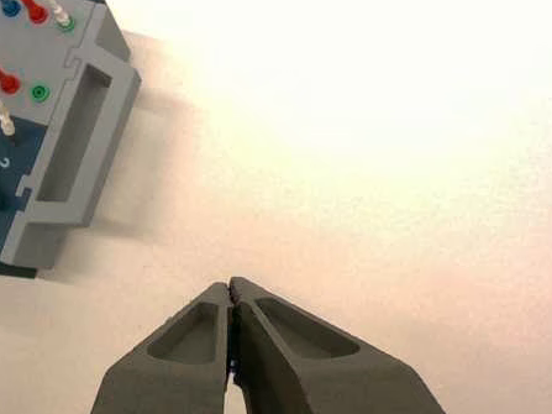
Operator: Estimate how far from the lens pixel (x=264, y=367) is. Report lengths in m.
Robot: About 0.103 metres.
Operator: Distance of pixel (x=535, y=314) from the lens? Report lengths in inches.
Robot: I'd estimate 17.1 inches.
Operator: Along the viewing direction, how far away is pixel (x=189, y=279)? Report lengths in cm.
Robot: It's about 42.6 centimetres away.
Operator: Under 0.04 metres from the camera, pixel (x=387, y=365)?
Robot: No
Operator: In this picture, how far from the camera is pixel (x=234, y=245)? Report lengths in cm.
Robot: 43.3 centimetres from the camera.
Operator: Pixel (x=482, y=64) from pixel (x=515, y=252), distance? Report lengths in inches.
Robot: About 6.2 inches apart.
